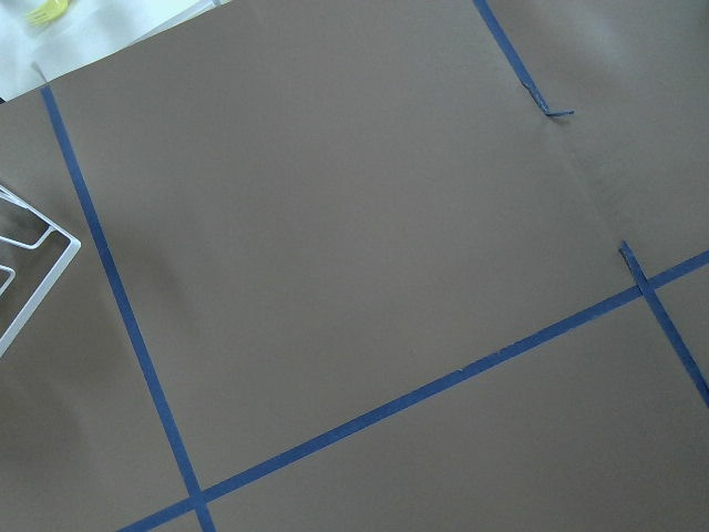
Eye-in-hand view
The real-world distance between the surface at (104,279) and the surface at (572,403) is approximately 39.9 cm.
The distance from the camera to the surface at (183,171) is 45.6 cm.
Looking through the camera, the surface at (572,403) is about 40.6 cm away.
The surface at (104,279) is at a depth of 44.2 cm.
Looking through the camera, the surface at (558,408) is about 40.6 cm away.
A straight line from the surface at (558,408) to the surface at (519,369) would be 4.2 cm long.
